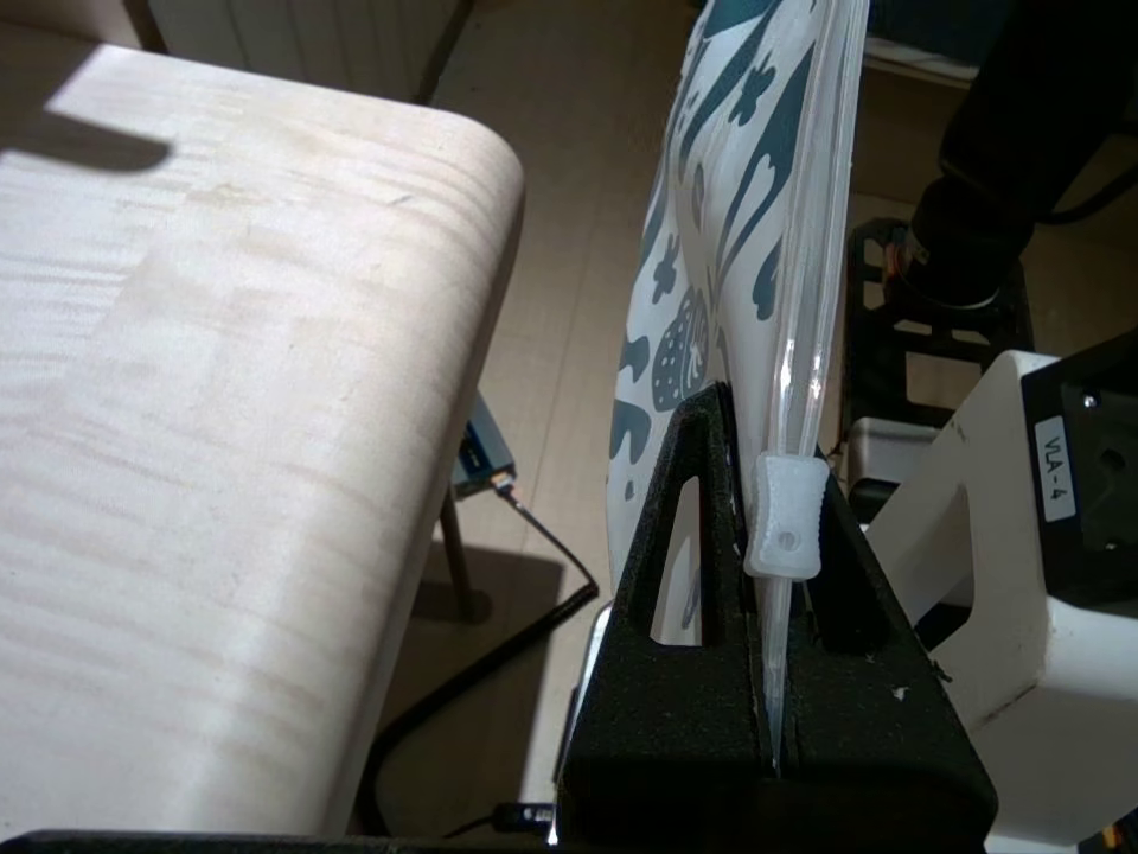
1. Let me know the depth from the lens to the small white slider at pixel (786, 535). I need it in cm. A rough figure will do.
9 cm
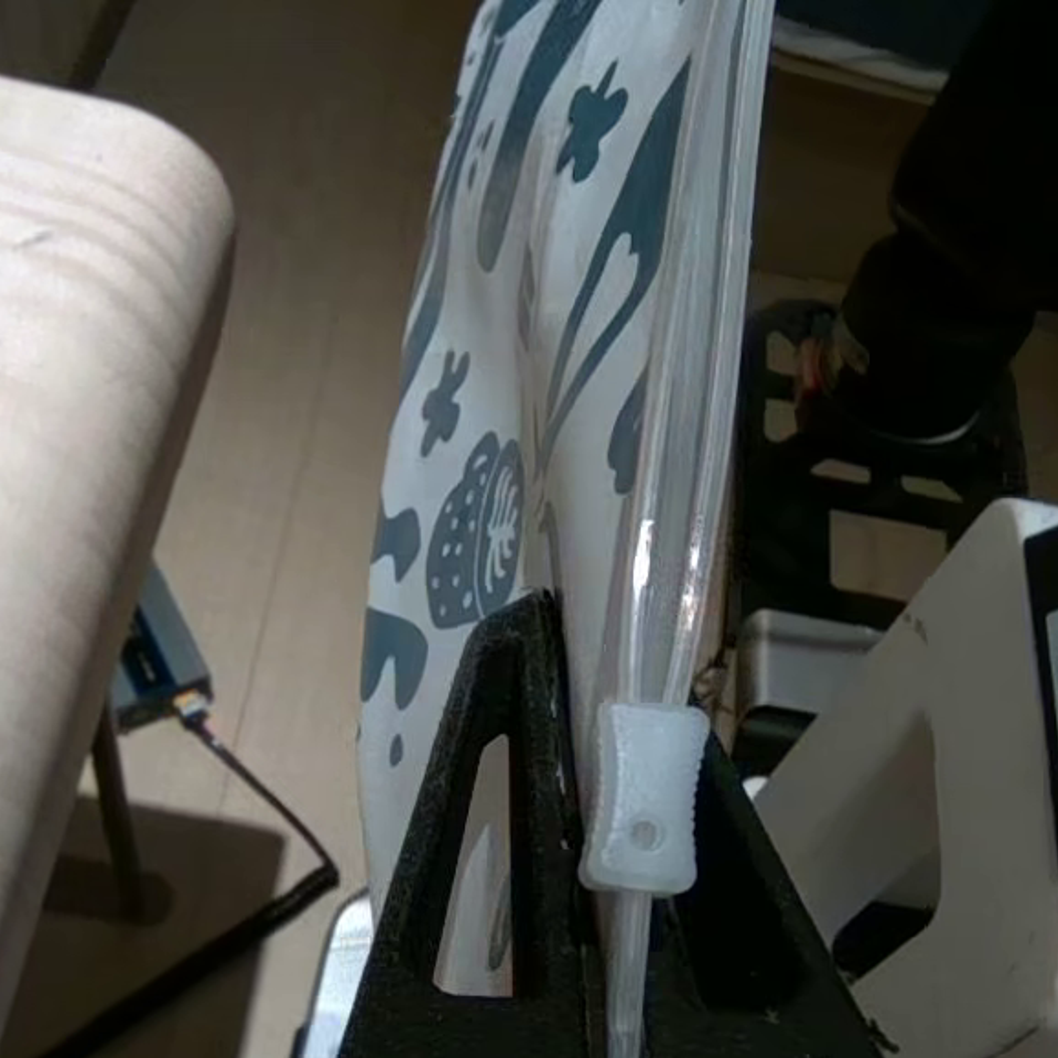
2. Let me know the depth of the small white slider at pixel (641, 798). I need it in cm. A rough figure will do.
9 cm
